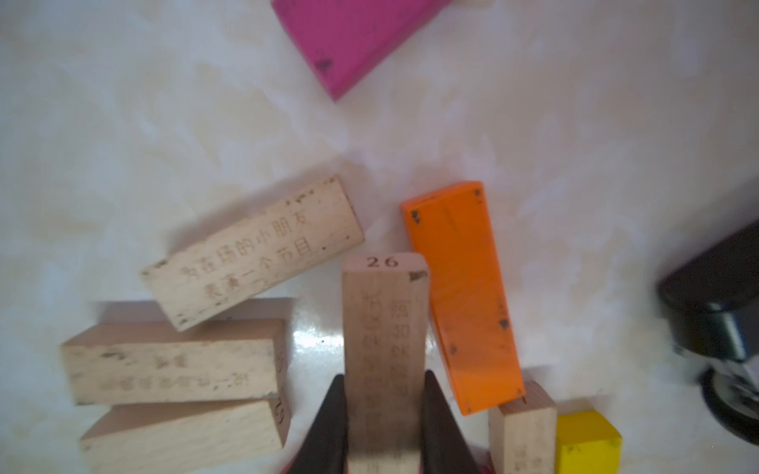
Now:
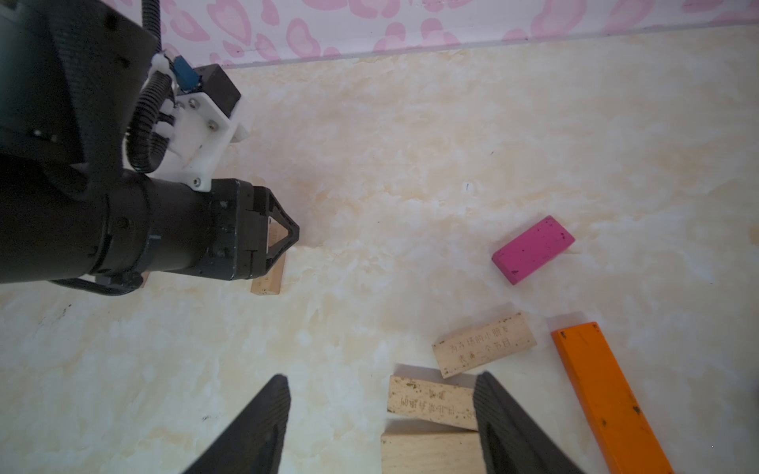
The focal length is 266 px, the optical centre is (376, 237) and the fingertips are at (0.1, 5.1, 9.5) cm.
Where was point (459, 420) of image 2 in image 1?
[221, 392]
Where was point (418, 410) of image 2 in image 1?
[139, 391]
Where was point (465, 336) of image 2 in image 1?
[213, 245]
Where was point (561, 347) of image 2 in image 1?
[412, 238]
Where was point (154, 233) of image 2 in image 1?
out of view
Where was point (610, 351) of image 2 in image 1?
[490, 237]
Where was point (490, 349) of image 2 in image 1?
[269, 264]
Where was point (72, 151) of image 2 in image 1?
out of view
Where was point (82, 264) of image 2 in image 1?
out of view
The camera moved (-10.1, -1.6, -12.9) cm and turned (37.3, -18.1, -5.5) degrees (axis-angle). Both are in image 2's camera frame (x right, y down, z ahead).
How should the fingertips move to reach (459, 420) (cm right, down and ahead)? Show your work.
Match in image 1: (221, 392)
Lens distortion: small
With the camera's turn undone = (221, 392) rotated by (-37.3, 18.1, 5.5) degrees = (197, 717)
Parallax in y = 717 - 420 = 297 px
Pixels from centre = 717 - 237 = 480 px
Depth = (focal length * move down - pixels from centre * move ahead) / parallax = (266 * (-1.6) - 480 * (-12.9)) / 297 = (-425.6 - (-6192)) / 297 = 5766.4 / 297 = 19.4 cm
Right of the camera ~ 6.1 cm
Down from the camera ~ 12.5 cm
Offset = (right, down, depth) - fingertips = (6.1, 12.5, 19.4) - (0.1, 5.1, 9.5) = (6.0, 7.4, 9.9) cm
Is that point where the fingertips would close? no
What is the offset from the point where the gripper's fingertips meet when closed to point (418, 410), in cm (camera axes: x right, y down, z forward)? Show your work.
Match in image 1: (139, 391)
Lens distortion: small
With the camera's turn undone = (139, 391) rotated by (-37.3, 18.1, 5.5) degrees = (111, 648)
Parallax in x = 111 - 418 = -307 px
Pixels from centre = 111 - 376 = -265 px
Depth = (focal length * move right - pixels from centre * move ahead) / parallax = (266 * (-10.1) - (-265) * (-12.9)) / (-307) = (-2686.6 - 3418.5) / (-307) = -6105.1 / (-307) = 19.9 cm
Right of the camera ~ 3.2 cm
Down from the camera ~ 12.1 cm
Offset = (right, down, depth) - fingertips = (3.2, 12.1, 19.9) - (0.1, 5.1, 9.5) = (3.1, 7.0, 10.4) cm
Is that point where the fingertips would close? no
